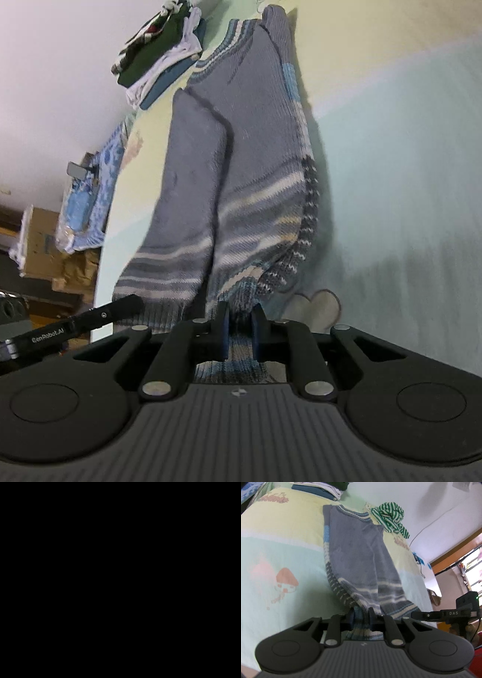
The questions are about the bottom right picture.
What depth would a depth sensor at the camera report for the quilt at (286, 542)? I'd estimate 18.6 cm.
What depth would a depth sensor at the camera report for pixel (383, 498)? I'd estimate 59.2 cm.
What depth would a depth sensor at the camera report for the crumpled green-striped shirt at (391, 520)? I'd estimate 52.2 cm.
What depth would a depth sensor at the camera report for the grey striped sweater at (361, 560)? I'd estimate 27.0 cm.
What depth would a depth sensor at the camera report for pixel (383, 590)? I'd estimate 26.5 cm.
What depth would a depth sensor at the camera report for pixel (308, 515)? I'd estimate 25.8 cm.
